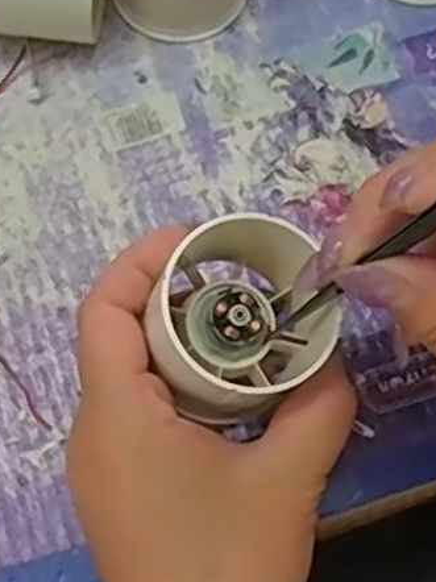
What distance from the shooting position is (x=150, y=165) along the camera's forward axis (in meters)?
0.337

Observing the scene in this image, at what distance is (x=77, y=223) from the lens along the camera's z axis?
32.8 centimetres

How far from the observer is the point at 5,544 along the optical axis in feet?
0.943

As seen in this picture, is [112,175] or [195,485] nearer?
[195,485]

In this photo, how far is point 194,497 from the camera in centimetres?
23.1

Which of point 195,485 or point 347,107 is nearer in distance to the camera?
point 195,485

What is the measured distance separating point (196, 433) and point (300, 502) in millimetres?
36

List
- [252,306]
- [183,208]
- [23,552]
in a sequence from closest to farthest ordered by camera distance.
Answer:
1. [252,306]
2. [23,552]
3. [183,208]

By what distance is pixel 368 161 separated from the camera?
1.110 ft

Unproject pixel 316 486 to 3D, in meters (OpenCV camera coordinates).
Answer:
(0.028, 0.056, 0.248)

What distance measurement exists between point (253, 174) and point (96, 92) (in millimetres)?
73

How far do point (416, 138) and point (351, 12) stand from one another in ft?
0.207

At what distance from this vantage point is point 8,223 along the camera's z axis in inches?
12.87

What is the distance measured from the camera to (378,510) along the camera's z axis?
29.6cm

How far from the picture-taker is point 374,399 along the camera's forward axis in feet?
0.999

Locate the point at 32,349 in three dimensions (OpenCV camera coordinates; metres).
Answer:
(-0.068, 0.021, 0.311)

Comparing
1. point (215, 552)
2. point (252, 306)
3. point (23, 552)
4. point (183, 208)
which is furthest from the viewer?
point (183, 208)

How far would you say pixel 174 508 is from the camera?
22.8cm

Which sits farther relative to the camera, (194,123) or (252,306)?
(194,123)

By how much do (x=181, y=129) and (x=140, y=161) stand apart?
0.021 meters

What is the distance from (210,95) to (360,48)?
6.6cm

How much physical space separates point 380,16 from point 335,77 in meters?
0.035

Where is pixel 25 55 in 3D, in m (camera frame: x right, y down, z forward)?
(-0.078, -0.095, 0.349)
